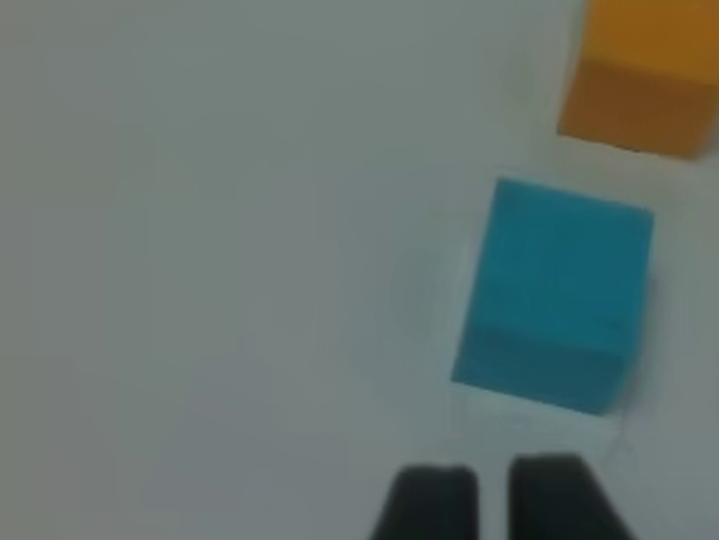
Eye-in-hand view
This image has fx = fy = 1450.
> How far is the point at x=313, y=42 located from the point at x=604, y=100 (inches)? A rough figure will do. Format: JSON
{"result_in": 3}
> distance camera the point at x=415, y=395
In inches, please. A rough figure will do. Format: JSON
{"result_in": 15}
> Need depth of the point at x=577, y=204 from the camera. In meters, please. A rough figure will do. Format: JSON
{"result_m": 0.36}
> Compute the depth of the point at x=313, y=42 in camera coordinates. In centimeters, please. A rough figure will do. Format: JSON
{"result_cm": 42}
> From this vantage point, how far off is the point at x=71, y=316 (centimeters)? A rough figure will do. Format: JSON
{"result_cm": 37}
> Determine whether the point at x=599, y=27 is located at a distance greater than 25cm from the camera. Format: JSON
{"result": true}
